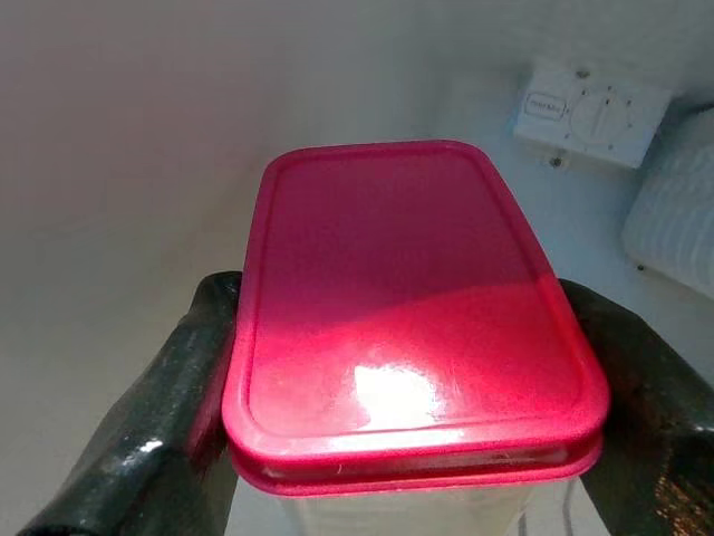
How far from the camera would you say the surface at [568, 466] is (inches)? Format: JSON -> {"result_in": 2.5}
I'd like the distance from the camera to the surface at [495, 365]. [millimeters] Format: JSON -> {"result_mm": 68}
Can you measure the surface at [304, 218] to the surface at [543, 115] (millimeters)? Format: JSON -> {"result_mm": 261}
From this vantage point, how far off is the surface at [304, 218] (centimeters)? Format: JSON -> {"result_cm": 9.2}
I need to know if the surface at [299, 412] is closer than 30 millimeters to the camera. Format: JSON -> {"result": false}
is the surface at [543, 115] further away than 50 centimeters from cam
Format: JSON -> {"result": false}
